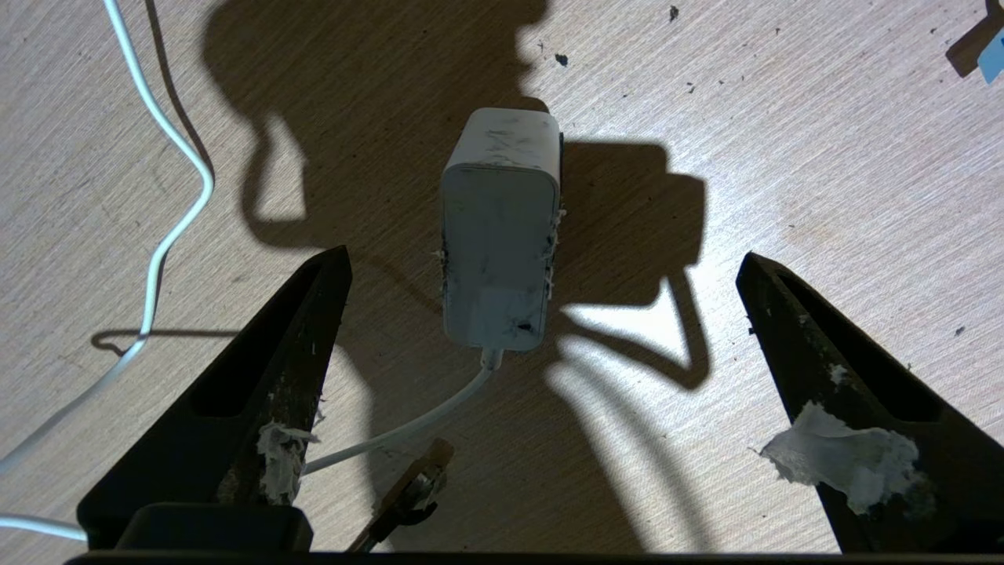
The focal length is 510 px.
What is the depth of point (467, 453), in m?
0.216
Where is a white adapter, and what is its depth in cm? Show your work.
Pixel: (500, 187)
Opposite edges: (442, 227), (555, 231)
Span in the image = sqrt((555 - 442)^2 + (231 - 227)^2) = 113 px
Actual span: about 2.6 cm
Depth = focal length * actual span / span in the image = 510 * 2.6 / 113 = 11.7 cm
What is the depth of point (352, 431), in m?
0.219
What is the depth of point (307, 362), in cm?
9.9
